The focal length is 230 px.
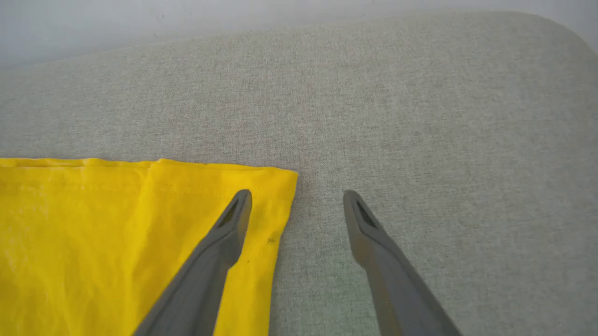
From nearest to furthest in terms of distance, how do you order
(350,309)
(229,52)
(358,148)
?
(350,309), (358,148), (229,52)

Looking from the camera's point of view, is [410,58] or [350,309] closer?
[350,309]

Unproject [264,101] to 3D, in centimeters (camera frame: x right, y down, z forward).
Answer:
(-2.5, -5.0, 17.5)

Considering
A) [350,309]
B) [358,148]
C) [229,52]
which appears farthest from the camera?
[229,52]

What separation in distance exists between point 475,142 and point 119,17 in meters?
0.392

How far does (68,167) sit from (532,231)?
0.322 meters

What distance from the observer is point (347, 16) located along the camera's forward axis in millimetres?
282

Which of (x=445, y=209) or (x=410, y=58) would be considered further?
(x=410, y=58)

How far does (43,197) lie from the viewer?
0.161 m

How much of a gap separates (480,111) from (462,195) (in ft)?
0.225

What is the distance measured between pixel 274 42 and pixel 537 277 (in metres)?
0.247

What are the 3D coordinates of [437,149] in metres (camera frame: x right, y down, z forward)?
(0.095, -0.012, 0.155)

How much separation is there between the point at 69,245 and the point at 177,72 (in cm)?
14.9

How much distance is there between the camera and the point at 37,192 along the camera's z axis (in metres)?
0.162

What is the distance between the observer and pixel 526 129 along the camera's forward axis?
16.0 centimetres

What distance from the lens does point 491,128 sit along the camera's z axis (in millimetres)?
160

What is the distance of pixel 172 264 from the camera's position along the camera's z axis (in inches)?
5.58

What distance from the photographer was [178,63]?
0.196 metres

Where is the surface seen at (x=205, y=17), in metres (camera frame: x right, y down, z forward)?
(-0.112, -0.183, 0.276)

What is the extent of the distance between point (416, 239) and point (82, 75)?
0.302 metres

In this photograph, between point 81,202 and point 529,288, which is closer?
point 529,288

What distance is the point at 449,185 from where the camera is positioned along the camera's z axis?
147 mm

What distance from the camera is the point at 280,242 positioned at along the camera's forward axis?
14.1 cm
